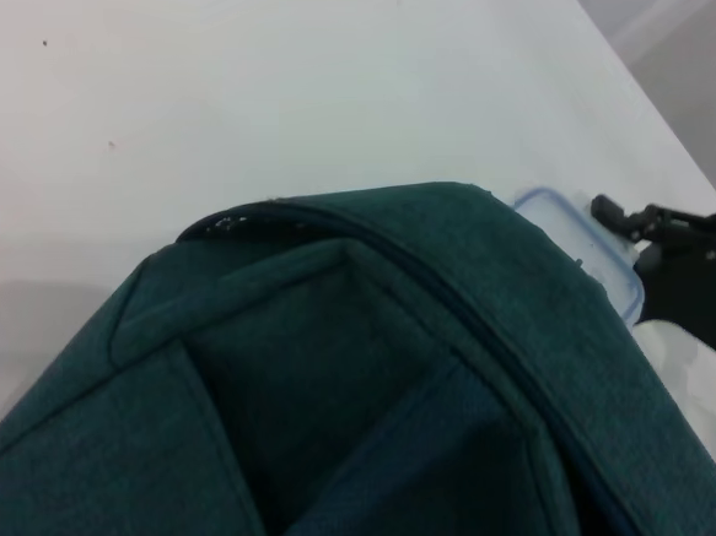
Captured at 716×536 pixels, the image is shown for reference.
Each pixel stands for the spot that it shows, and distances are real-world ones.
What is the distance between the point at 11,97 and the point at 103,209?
0.063 metres

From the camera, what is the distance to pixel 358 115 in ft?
1.589

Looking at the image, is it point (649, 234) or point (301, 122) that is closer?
point (301, 122)

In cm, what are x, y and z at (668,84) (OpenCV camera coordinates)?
(58.5, -34.8, 143.0)

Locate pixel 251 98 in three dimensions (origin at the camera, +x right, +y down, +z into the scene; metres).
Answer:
(-0.061, -0.097, 0.429)

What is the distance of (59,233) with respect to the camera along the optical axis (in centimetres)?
31.4

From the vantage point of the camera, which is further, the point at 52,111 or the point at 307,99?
the point at 307,99

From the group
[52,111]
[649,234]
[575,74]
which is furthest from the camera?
[575,74]

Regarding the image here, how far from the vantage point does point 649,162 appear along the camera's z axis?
2.425 feet

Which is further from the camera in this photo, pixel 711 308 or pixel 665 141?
pixel 665 141

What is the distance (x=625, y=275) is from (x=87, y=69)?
0.422 metres

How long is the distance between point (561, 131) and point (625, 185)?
0.268ft

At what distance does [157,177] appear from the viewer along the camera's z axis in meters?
0.360

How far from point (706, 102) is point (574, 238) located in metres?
0.999

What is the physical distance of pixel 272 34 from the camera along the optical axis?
46.9 cm

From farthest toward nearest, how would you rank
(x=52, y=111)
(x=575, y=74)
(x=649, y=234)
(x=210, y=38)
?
(x=575, y=74), (x=649, y=234), (x=210, y=38), (x=52, y=111)

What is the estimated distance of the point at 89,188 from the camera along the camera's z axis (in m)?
0.334

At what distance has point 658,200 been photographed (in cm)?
70.8

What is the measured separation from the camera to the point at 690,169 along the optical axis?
2.617ft

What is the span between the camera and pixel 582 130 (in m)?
0.683

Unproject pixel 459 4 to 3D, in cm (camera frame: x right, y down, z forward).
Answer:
(8.8, -22.9, 65.2)

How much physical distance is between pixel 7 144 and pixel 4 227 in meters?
0.042

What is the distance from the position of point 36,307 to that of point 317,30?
29.0cm
